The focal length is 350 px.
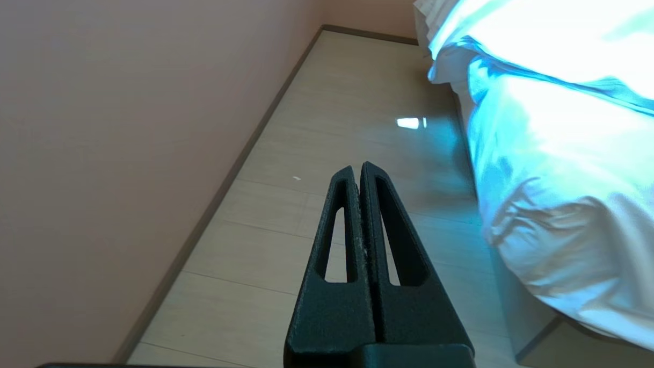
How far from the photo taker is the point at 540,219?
0.53m

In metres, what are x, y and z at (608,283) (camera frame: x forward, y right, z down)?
(0.542, 0.441, 0.156)

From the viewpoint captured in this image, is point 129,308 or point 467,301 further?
point 467,301

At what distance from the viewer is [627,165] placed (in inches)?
19.29

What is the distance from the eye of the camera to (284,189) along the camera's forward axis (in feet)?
3.94

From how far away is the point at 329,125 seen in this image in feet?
5.06

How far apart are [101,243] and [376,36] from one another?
235.9 cm

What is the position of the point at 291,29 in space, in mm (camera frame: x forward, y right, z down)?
(1648, -170, -721)

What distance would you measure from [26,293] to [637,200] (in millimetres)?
842

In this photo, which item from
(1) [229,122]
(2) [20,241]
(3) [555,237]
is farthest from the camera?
(1) [229,122]

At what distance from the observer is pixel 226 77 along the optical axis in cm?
101.9

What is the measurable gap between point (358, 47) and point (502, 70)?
170.9 centimetres

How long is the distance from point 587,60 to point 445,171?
757 millimetres

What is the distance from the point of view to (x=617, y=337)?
1.824 feet

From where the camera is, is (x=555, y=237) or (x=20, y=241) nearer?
(x=20, y=241)

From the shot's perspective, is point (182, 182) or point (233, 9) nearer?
point (182, 182)

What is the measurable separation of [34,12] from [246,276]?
2.270 feet

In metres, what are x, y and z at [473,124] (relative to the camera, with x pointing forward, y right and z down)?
(0.898, 0.375, -0.153)

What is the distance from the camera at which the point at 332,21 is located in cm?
254.5

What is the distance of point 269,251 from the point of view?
99.6 centimetres

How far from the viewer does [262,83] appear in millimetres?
1364

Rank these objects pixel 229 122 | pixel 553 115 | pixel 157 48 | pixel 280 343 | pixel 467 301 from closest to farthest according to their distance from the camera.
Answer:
pixel 553 115, pixel 157 48, pixel 280 343, pixel 467 301, pixel 229 122

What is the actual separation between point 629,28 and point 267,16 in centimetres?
104.8
